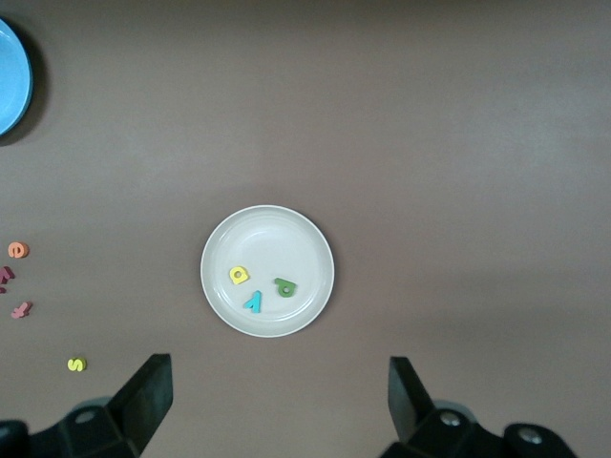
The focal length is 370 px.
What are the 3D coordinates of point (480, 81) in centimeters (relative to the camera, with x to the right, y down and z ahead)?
(25.0, -21.6, 53.1)

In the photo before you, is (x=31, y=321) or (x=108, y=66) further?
(x=31, y=321)

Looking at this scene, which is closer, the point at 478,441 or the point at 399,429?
the point at 478,441

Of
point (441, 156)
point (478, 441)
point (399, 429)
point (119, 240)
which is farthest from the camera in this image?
point (119, 240)

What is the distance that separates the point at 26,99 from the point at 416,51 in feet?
1.888

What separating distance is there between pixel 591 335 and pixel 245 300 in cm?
52.2

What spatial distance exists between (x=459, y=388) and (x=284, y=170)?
16.87 inches

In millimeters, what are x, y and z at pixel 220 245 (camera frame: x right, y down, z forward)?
(-133, 23, 558)

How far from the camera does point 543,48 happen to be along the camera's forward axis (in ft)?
1.718

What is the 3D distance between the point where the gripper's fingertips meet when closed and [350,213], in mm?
408

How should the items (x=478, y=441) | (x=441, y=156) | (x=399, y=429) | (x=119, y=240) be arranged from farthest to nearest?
(x=119, y=240), (x=441, y=156), (x=399, y=429), (x=478, y=441)

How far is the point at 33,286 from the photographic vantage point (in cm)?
59.0

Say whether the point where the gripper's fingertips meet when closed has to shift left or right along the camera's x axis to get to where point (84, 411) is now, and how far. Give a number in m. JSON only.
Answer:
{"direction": "left", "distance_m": 0.055}

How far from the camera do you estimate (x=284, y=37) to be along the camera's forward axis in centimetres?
54.0

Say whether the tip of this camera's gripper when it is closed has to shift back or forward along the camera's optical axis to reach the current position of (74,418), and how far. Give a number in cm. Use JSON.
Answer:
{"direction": "back", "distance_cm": 6.1}

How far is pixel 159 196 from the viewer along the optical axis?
1.866 feet

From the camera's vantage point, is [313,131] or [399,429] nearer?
[399,429]

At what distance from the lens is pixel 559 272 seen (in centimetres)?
54.4

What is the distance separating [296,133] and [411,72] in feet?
0.620

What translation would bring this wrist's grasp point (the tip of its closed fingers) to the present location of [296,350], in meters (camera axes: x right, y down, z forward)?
(-0.007, 0.128, 0.412)

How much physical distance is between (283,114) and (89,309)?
17.22 inches

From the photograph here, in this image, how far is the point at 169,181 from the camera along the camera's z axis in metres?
0.566

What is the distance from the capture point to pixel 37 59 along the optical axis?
0.560m

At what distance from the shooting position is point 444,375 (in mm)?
564

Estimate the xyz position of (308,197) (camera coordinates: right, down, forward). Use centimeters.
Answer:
(0.1, -5.0, 55.7)

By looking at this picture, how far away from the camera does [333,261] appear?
56.2cm

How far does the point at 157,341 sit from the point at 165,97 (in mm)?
381
